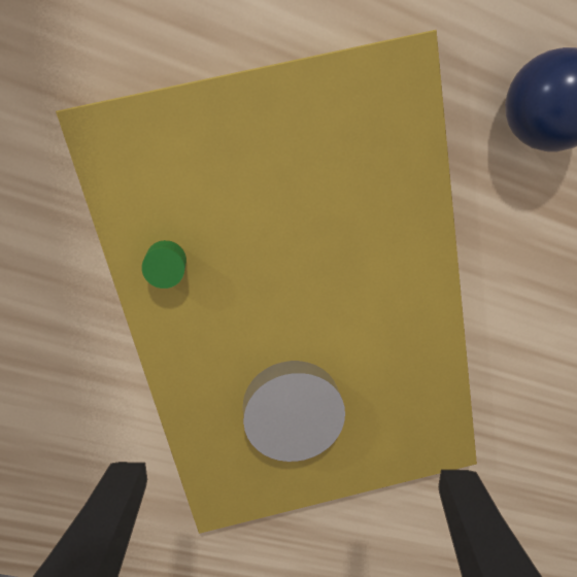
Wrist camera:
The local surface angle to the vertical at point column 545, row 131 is 38 deg.
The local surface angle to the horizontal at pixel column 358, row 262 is 0 deg.
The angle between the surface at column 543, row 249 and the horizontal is 0 deg.
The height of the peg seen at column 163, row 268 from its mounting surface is 1 cm.
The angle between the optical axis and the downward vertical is 21 deg.
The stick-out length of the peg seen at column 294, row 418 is 1 cm.
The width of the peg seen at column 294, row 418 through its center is 4 cm.
